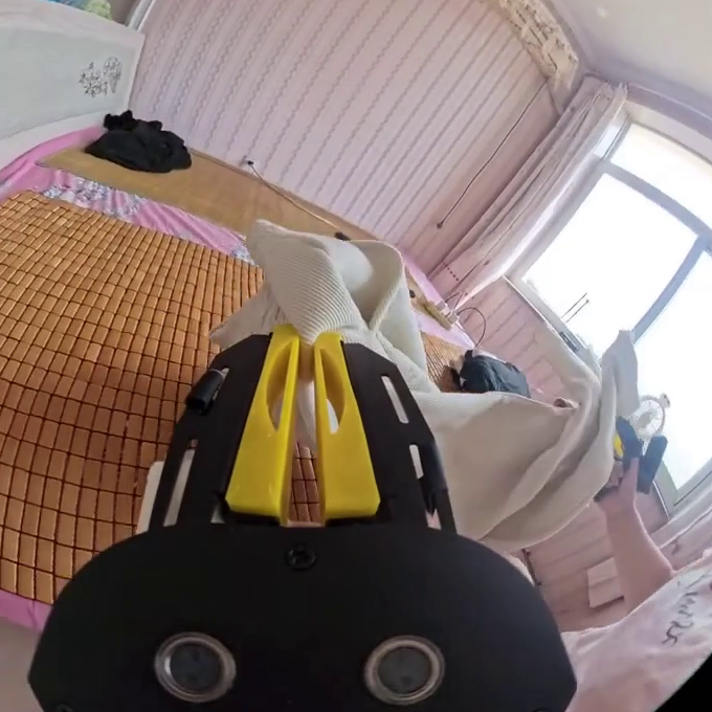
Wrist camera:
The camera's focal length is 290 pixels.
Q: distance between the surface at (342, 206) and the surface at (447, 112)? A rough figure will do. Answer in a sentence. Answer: Measured in 3D, the distance from the surface at (342, 206) to the surface at (447, 112) is 97 centimeters.
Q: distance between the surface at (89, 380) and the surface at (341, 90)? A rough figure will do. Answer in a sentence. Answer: Measured in 3D, the distance from the surface at (89, 380) to the surface at (341, 90) is 183 centimeters.
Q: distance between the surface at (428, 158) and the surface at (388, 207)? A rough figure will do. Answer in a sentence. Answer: Measured in 3D, the distance from the surface at (428, 158) to the surface at (388, 207) is 45 centimeters.
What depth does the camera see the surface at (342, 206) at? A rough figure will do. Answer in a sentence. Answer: The picture puts the surface at (342, 206) at a depth of 183 centimeters.
